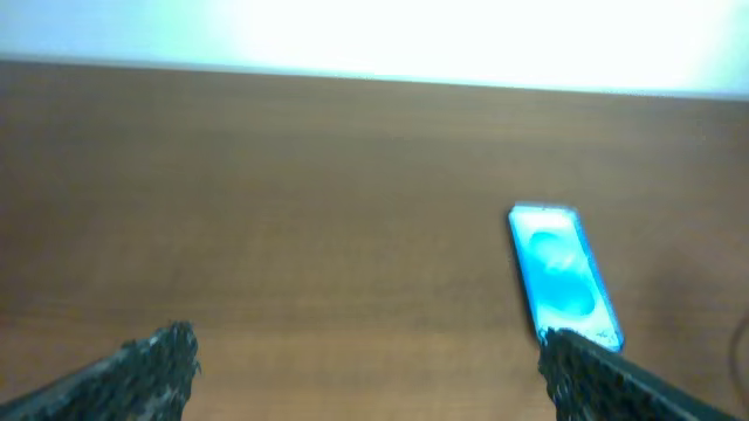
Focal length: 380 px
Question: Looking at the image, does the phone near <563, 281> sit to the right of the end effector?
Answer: Yes.

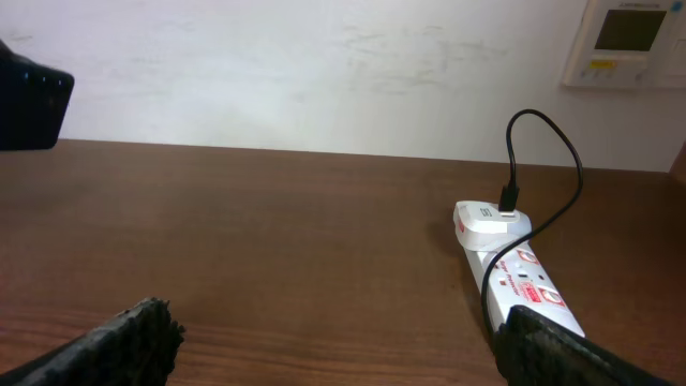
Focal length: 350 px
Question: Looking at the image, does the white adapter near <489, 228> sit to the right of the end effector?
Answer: Yes.

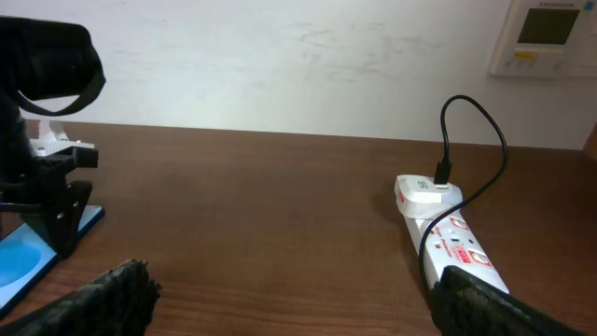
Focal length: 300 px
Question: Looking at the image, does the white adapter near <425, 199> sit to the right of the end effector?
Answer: Yes.

